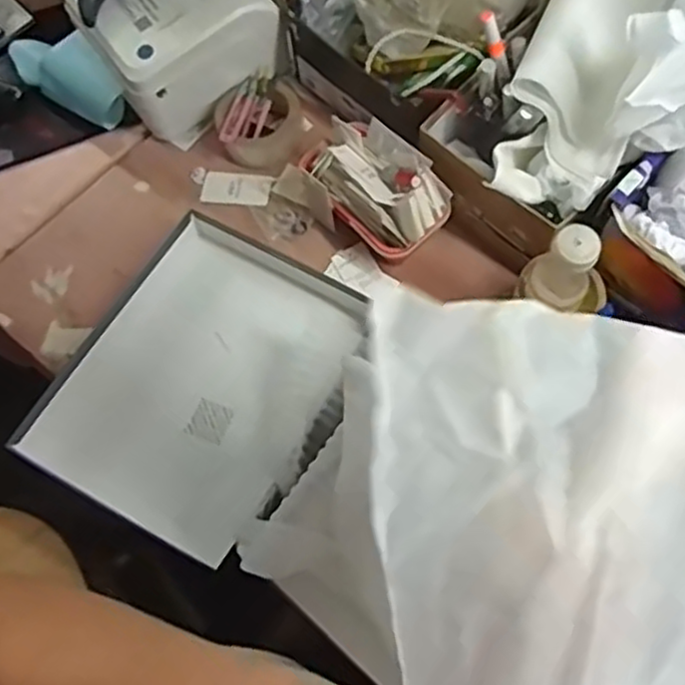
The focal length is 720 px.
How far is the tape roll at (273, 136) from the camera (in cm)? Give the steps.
Edges: (214, 124), (306, 124)
True size ~ 11.0 cm
Apparent size = 306 - 214 = 92 px
Depth = focal length * true size / apparent size = 720 * 11.0 / 92 = 86.1 cm
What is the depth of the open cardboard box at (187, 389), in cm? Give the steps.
Edges: (299, 264), (114, 513)
True size ~ 31.6 cm
Apparent size = sqrt((299 - 114)**2 + (513 - 264)**2) = 310 px
Depth = focal length * true size / apparent size = 720 * 31.6 / 310 = 73.4 cm
